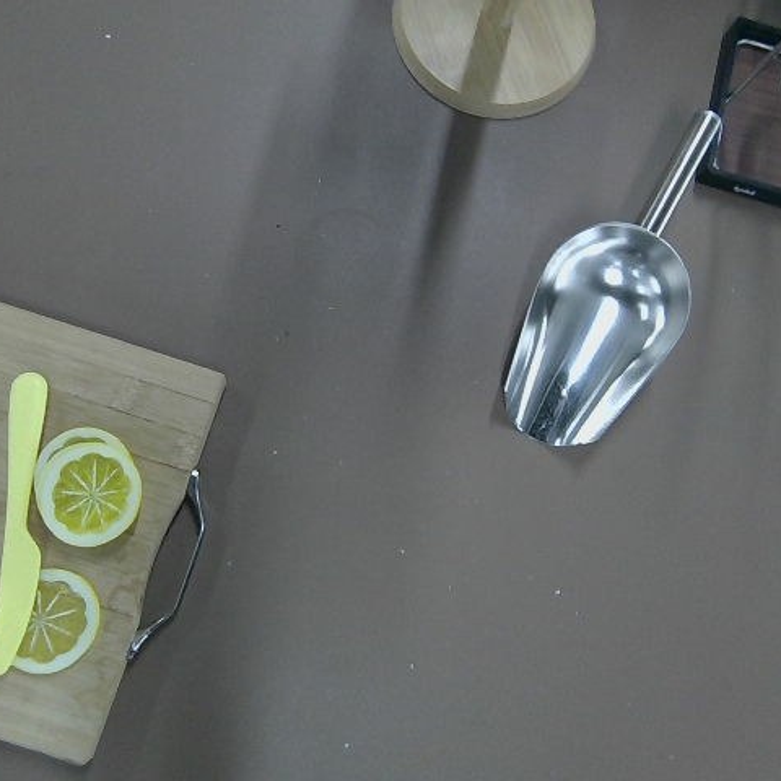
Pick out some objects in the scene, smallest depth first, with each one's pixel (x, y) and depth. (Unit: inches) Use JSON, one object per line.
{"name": "lemon slice", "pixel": [65, 619], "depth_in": 17.1}
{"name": "lemon slice", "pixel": [87, 495], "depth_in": 17.2}
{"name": "lemon slice", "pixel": [85, 435], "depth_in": 17.8}
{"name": "metal scoop", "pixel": [609, 305], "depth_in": 19.4}
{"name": "round wooden stand", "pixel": [495, 59], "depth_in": 21.3}

